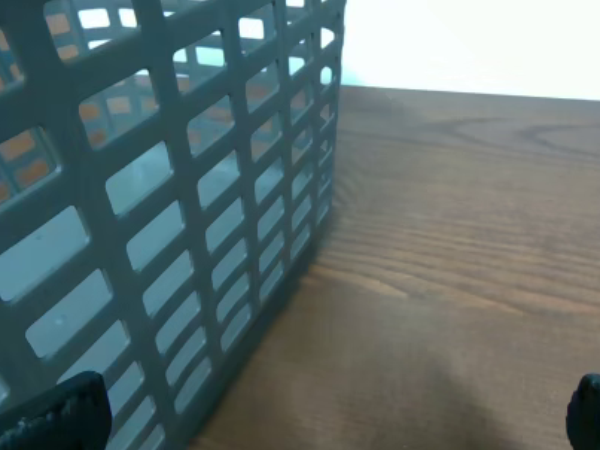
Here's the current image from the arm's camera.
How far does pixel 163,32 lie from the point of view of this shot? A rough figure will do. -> 14 cm.
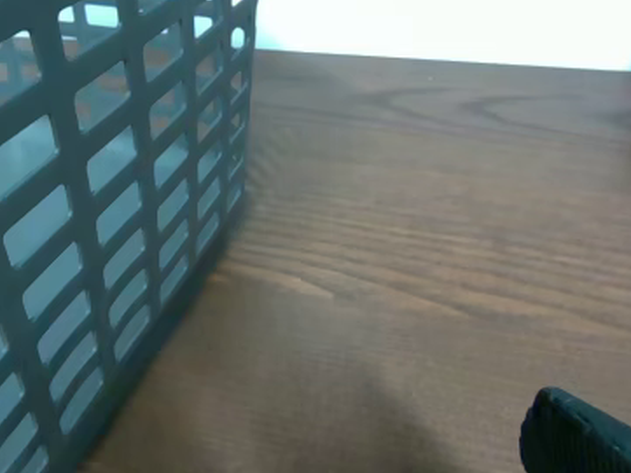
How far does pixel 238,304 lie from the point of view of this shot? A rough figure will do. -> 32 cm.
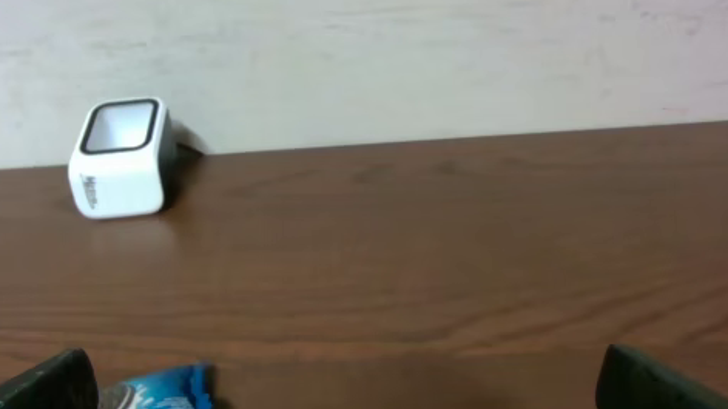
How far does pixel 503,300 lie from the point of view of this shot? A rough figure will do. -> 37 cm.
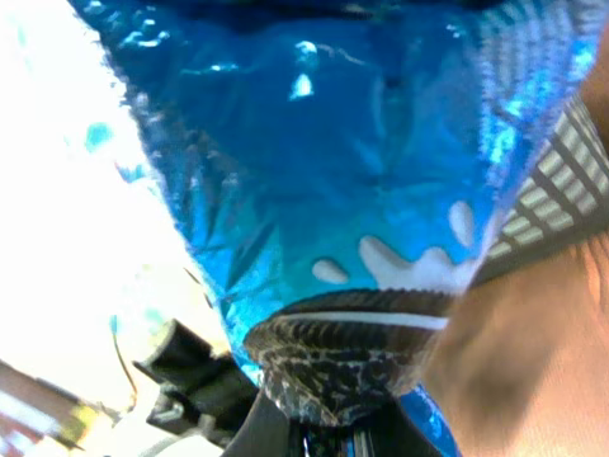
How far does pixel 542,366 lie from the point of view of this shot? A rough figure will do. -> 38 cm.
